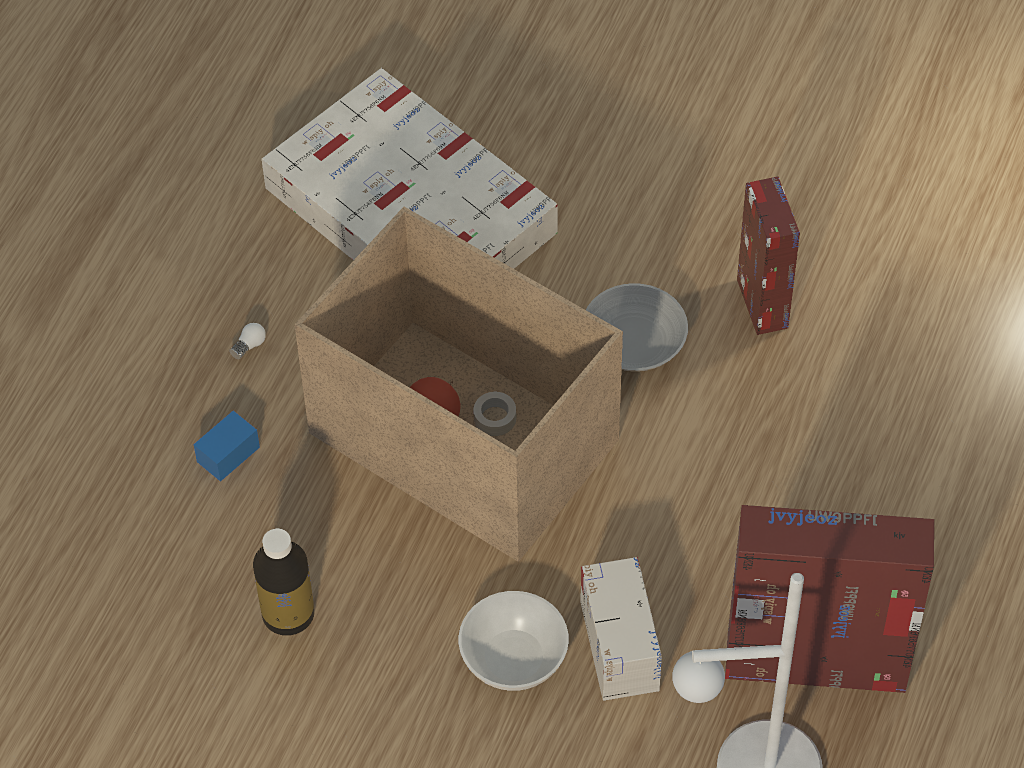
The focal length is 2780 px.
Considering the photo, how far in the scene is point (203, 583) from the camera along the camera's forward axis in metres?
3.123

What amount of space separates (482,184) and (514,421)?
0.317 metres

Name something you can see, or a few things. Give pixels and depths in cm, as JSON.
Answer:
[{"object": "block", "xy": [226, 445], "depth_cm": 318.1}, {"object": "box", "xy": [767, 255], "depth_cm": 317.2}]

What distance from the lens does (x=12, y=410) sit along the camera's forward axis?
325.6 cm

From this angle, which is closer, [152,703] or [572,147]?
[152,703]

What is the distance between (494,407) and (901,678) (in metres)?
0.581

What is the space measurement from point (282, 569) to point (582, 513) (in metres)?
0.379

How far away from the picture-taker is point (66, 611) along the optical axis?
10.187 ft

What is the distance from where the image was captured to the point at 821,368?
327.6cm

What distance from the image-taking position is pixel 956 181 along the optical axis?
3.429 meters

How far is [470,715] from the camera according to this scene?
302.6cm

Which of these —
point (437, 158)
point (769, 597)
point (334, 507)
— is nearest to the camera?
point (769, 597)

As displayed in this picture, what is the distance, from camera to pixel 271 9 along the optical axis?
3600mm

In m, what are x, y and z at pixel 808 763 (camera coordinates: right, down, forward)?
(0.317, 0.406, 2.974)

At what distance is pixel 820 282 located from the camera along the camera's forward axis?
3.346 m

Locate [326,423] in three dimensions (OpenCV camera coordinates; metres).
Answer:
(-0.213, 0.045, 3.185)

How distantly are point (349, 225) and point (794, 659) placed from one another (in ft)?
2.534

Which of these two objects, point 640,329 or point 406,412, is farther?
point 640,329
